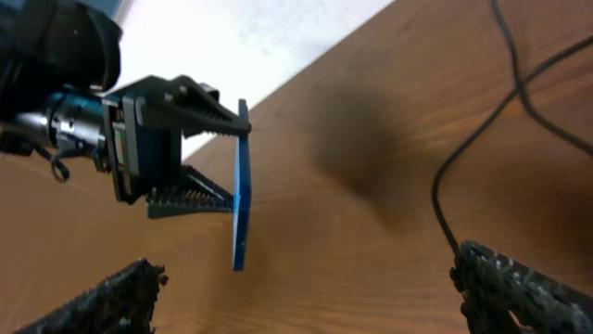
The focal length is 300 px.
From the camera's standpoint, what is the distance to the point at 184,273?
0.597 m

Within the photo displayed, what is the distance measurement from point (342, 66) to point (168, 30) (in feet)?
1.295

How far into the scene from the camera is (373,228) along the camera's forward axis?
32.0 centimetres

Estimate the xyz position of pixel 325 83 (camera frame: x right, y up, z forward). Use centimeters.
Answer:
(5.9, 15.3, 55.9)

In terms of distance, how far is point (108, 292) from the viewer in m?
0.070

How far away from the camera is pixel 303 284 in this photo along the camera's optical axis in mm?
354

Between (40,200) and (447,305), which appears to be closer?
(447,305)

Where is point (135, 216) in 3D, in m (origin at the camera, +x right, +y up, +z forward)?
(-0.503, -0.163, 0.953)

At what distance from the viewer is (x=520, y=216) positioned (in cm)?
22.5

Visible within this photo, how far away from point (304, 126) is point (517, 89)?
0.322m

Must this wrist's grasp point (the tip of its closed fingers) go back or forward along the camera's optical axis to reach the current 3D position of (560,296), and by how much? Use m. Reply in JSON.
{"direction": "back", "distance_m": 0.034}

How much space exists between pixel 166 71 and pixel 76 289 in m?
0.625

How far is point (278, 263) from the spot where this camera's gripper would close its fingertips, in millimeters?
328

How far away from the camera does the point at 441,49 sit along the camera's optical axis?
1.234 feet

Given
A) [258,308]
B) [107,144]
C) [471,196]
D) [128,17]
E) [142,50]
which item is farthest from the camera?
[142,50]

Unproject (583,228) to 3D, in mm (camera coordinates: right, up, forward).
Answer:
(190, -41, 196)

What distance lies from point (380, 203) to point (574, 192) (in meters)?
0.159

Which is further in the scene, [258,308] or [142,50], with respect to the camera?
[142,50]

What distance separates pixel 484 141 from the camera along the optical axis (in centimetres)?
27.5

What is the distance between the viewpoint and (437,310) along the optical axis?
236mm

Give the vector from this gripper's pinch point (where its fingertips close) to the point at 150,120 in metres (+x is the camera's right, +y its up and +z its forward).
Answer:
(-0.098, 0.066, 0.112)

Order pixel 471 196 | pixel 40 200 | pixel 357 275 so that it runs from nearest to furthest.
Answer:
pixel 471 196 < pixel 357 275 < pixel 40 200

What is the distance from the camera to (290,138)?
55.1cm

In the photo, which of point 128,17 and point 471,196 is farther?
point 128,17

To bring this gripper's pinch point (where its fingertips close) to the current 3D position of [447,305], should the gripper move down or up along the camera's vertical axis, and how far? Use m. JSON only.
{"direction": "down", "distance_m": 0.074}

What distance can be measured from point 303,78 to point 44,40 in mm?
468

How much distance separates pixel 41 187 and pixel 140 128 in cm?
82.4
